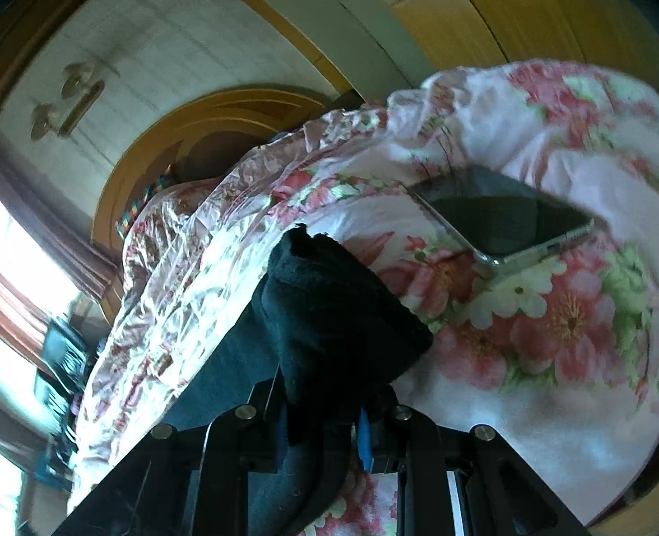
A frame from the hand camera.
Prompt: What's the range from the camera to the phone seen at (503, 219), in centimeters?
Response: 13.0 cm.

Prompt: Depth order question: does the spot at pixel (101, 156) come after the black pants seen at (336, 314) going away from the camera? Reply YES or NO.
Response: YES.

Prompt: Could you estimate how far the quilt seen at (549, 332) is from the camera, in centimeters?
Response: 7.7 cm.

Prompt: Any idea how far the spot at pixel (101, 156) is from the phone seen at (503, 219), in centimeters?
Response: 212.4 cm.

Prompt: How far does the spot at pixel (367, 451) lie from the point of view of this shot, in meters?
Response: 0.068 m.

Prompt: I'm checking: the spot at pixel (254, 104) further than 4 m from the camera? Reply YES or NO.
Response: NO.

